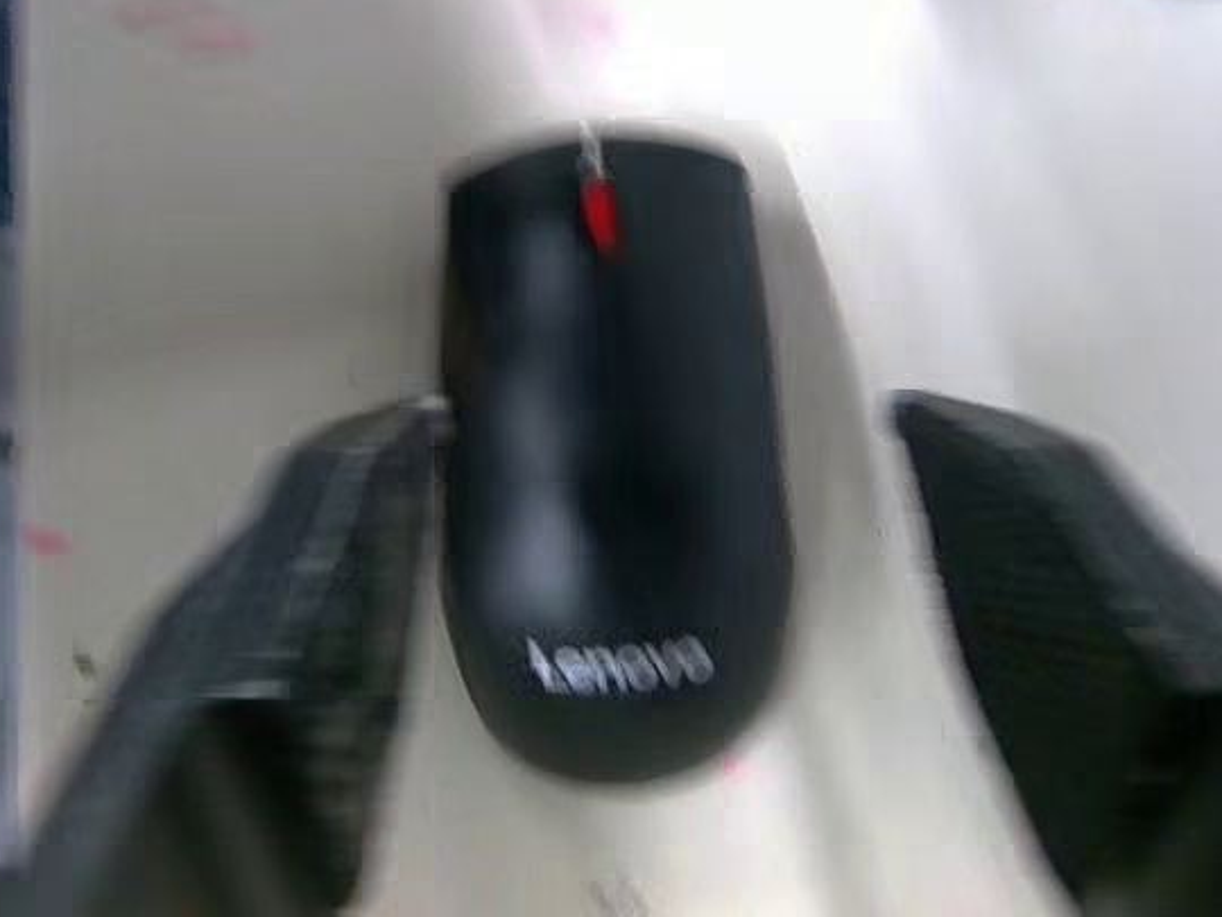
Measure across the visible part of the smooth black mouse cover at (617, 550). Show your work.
Real size ≈ 10.6 cm
Edge pixels: (617, 136), (617, 782)
Size in pixels = 782 - 136 = 646 px
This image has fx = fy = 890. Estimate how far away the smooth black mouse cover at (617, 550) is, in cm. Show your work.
Distance from the camera = focal length × real size / size in pixels = 890 × 10.6 / 646 = 14.6 cm
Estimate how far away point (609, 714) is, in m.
0.132
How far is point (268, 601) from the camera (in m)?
0.062
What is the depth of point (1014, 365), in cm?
17.6
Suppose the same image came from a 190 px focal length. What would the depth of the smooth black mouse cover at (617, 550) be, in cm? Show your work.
Distance from the camera = focal length × real size / size in pixels = 190 × 10.6 / 646 = 3.1 cm
